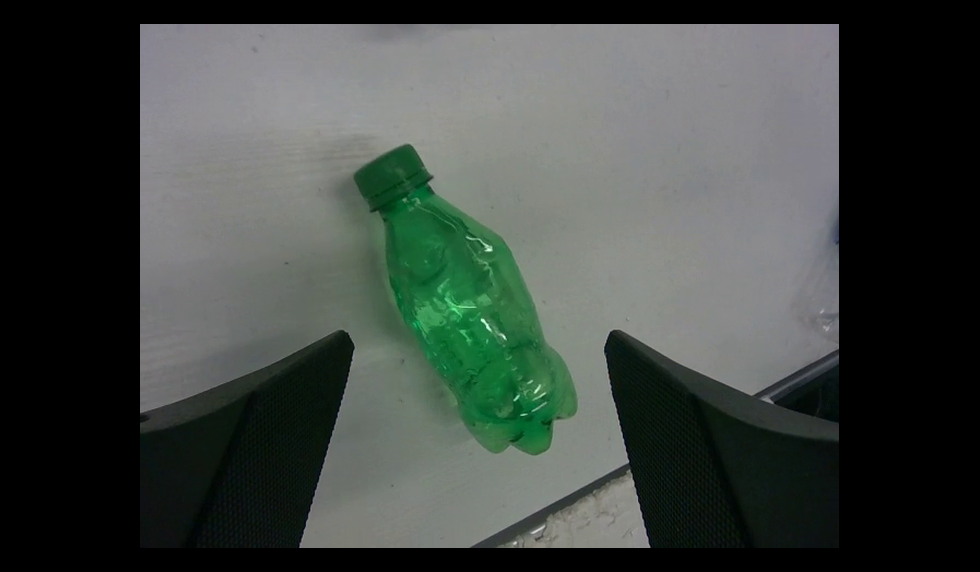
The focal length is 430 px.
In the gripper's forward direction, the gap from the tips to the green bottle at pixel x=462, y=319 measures 3.9 centimeters.
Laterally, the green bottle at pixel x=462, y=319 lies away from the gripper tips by 0.7 centimeters to the left.
